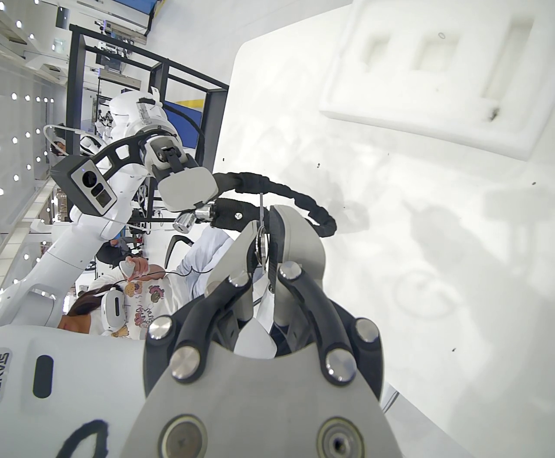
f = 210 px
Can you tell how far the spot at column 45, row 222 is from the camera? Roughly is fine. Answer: 452 centimeters
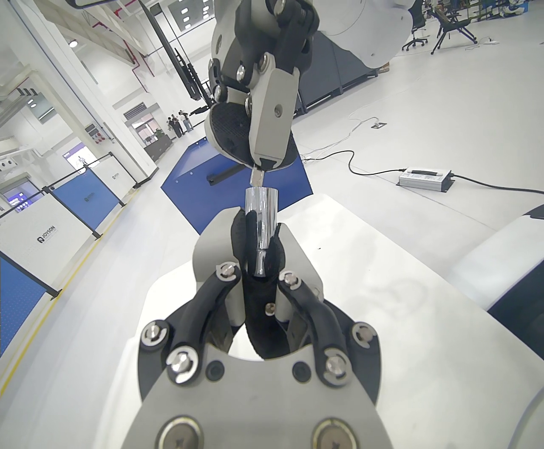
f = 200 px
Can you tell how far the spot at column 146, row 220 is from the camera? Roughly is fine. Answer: 322 centimeters
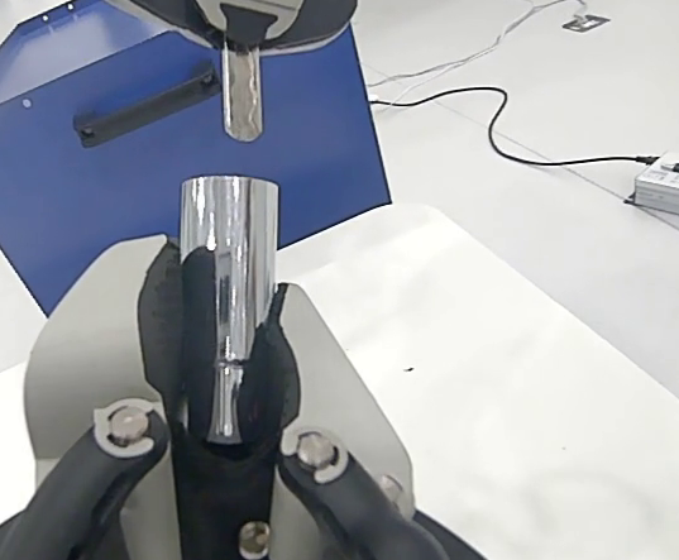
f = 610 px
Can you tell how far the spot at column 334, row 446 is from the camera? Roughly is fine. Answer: 9 centimeters
